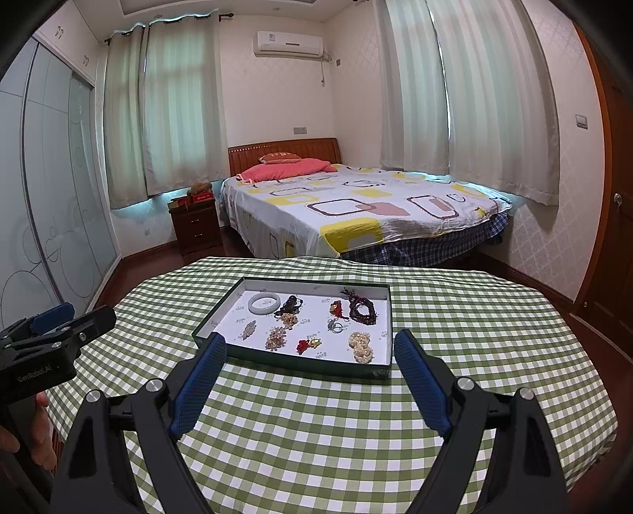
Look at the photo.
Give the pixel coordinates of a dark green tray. (367, 371)
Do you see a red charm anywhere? Yes.
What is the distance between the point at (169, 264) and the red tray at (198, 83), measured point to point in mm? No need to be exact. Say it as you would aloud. Not in the image.
